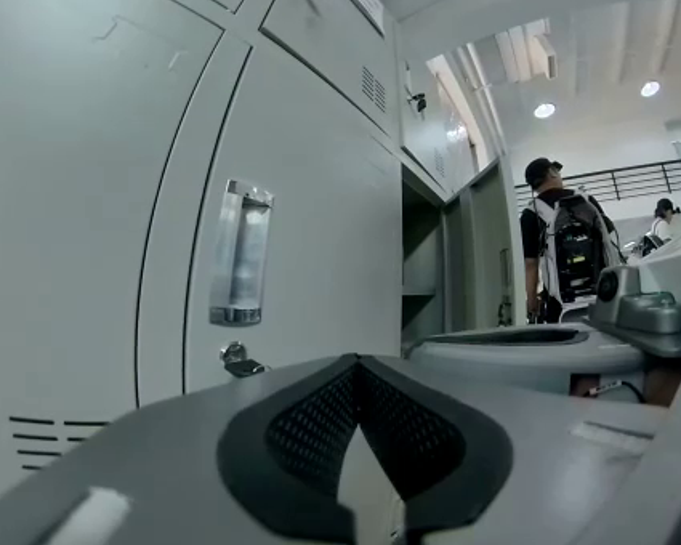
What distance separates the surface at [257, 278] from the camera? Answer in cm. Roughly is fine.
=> 19 cm
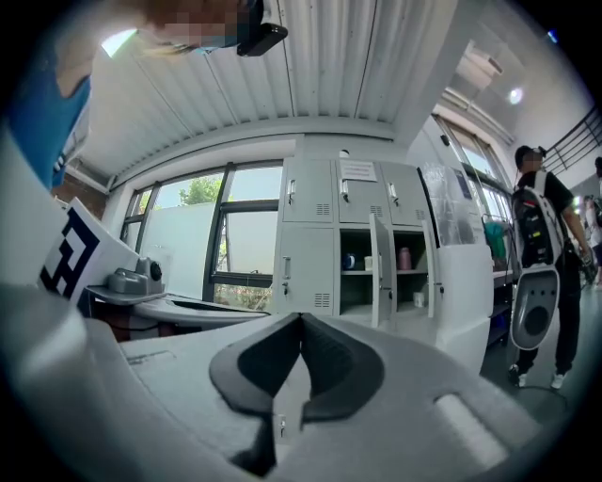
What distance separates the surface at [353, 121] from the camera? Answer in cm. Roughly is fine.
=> 136 cm
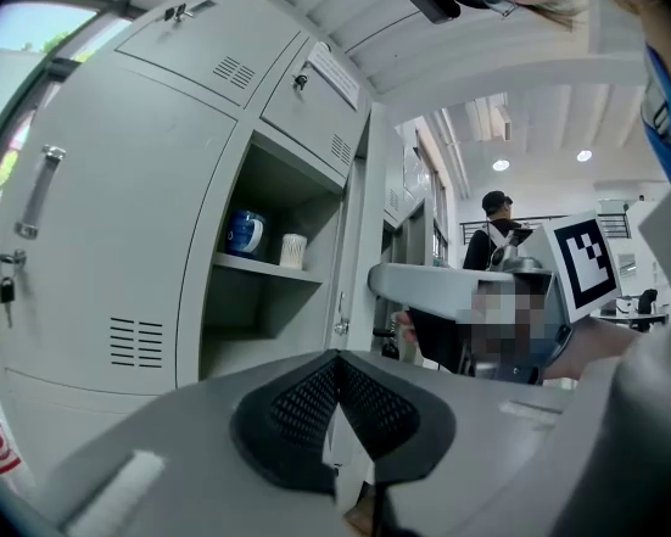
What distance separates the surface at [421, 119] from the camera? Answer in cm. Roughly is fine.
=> 300 cm
